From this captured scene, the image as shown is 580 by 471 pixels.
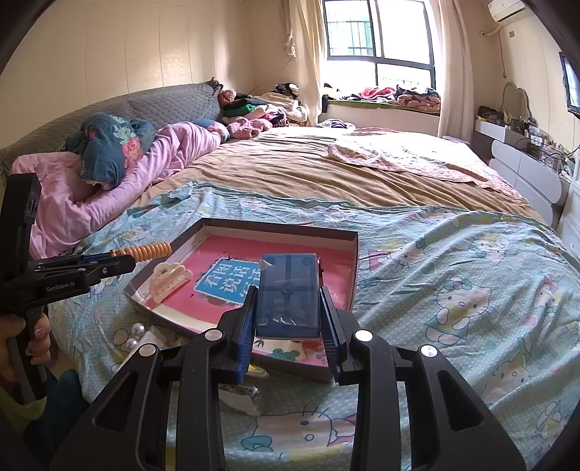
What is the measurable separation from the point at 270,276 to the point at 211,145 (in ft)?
4.285

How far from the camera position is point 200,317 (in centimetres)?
26.3

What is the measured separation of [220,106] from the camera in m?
1.913

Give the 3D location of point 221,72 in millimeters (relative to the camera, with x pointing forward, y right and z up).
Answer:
(1991, -780, 1948)

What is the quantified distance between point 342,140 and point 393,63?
2.586m

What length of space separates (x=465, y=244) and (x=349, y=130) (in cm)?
129.9

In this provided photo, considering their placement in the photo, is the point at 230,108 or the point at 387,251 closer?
the point at 387,251

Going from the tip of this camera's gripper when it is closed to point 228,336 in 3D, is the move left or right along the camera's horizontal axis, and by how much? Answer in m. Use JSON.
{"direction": "left", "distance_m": 0.024}

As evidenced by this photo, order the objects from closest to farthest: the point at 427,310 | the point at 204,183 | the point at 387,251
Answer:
the point at 427,310
the point at 387,251
the point at 204,183

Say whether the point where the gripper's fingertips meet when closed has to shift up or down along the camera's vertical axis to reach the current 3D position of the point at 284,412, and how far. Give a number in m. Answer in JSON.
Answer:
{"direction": "down", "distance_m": 0.127}

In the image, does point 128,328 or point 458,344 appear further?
point 128,328

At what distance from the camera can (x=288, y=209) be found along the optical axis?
0.495 metres

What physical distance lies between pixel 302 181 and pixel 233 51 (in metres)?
2.740

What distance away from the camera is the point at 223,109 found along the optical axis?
1945 mm

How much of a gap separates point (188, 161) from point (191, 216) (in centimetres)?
68.2

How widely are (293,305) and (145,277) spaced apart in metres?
0.304

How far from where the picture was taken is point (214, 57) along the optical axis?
1.813 meters

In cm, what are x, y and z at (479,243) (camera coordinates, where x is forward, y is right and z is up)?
(31.2, 36.8, -0.9)

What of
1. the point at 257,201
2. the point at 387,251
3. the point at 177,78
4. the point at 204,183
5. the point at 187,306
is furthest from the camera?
the point at 177,78

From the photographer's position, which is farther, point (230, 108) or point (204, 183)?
point (230, 108)

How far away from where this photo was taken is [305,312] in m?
0.100

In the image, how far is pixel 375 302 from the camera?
0.858ft

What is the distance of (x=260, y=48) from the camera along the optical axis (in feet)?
7.113

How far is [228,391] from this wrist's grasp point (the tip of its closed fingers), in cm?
11.5

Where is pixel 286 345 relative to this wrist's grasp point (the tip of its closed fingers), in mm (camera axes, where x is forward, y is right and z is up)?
(96, -2, -81)

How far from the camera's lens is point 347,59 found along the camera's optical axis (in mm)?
2392

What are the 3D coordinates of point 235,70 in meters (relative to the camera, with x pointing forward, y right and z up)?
(2.164, -0.666, 2.132)
